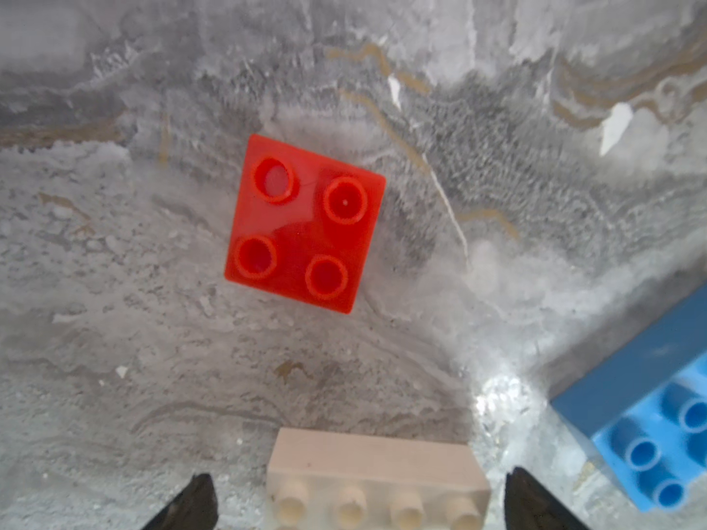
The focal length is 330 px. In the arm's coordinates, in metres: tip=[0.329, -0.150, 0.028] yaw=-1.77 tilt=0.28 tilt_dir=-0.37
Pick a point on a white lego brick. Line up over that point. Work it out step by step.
White lego brick: at (377, 505)
Going straight down, the gripper lands at: (361, 483)
Gap right in the picture: about 0.005 m
Gap up in the picture: about -0.004 m
Picture right, in the arm's axes = (cos(yaw), sin(yaw)) = (cos(-1.77), sin(-1.77)) = (-0.198, -0.980)
Picture up, in the arm's axes = (-sin(yaw), cos(yaw)) = (0.980, -0.198)
Move = gap right * picture right + gap up * picture up = 0.005 * (-0.198, -0.980) + (-0.004) * (0.980, -0.198) = (-0.005, -0.004) m
New position = tip + move = (0.329, -0.150) + (-0.005, -0.004) = (0.324, -0.154) m
Length of the move = sqrt((-0.005)^2 + (-0.004)^2) = 0.006 m
Lined up before the move (within 0.02 m)? 0.006 < 0.02, so yes
